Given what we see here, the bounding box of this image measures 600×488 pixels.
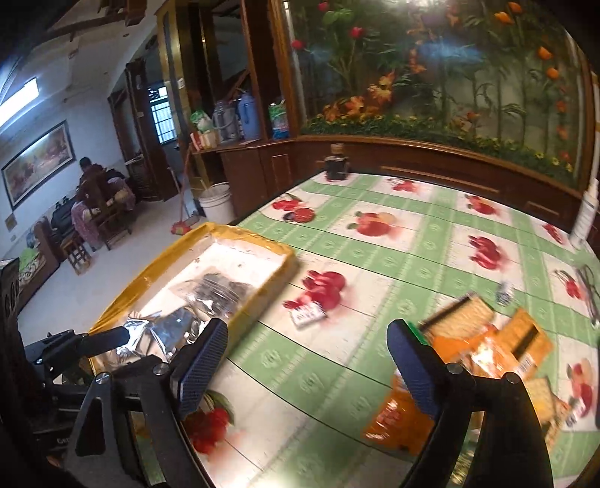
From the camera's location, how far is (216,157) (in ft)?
6.03

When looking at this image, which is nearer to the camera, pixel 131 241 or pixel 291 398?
pixel 291 398

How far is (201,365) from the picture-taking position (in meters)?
0.08

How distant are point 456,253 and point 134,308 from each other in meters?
0.50

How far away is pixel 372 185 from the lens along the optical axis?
1.723 feet

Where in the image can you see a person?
(90,195)

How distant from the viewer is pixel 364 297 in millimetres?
267

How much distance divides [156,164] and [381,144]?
337.1 cm

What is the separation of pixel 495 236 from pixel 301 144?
126.7 cm

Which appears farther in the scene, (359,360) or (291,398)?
(359,360)

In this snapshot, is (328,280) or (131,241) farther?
(131,241)

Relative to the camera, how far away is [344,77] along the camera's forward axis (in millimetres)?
988

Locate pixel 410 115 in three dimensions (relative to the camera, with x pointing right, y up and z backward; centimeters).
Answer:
(55.1, 75.7, -96.0)

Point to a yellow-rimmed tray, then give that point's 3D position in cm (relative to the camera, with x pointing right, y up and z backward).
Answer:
[279,280], at (-3.2, -2.6, -28.0)

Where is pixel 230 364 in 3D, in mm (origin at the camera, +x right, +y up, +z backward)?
(-80, -112, -217)

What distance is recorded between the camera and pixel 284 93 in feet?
3.81

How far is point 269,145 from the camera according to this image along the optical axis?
133.3 cm

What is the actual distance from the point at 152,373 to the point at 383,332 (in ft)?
0.71

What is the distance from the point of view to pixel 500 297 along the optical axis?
21.3 cm
